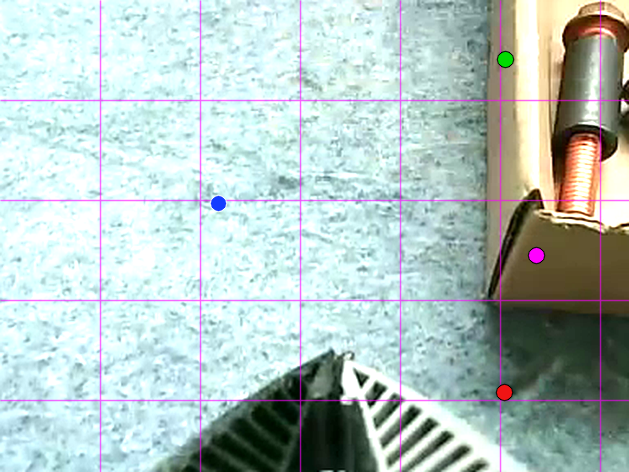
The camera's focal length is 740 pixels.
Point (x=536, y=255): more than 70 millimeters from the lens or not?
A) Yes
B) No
A

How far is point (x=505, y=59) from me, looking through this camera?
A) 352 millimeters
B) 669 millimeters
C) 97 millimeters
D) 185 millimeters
D

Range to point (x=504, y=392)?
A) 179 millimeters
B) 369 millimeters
A

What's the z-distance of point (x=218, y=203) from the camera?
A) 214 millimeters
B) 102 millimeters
A

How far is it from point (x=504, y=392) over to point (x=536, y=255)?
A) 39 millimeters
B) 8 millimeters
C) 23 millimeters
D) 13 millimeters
A

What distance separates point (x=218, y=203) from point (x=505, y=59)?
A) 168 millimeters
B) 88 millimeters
B

